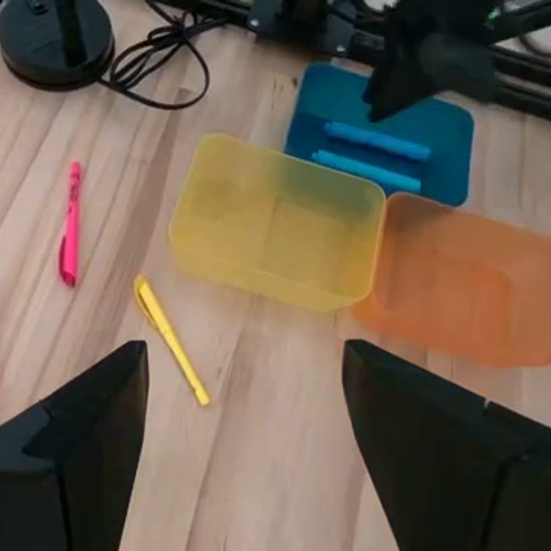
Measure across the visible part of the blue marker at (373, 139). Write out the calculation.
Real size ≈ 12.0 cm
Edges: (324, 126), (429, 155)
Size in the image = √((429 - 324)² + (155 - 126)²) = 109 px
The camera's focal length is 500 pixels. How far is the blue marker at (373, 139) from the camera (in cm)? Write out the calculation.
Distance from the camera = focal length · real size / size in the image = 500 · 12.0 / 109 = 55.0 cm
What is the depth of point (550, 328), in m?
0.454
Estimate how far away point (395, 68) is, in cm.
39.4
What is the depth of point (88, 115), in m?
0.541
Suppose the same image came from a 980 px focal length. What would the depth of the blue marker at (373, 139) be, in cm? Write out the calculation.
Distance from the camera = focal length · real size / size in the image = 980 · 12.0 / 109 = 107.9 cm
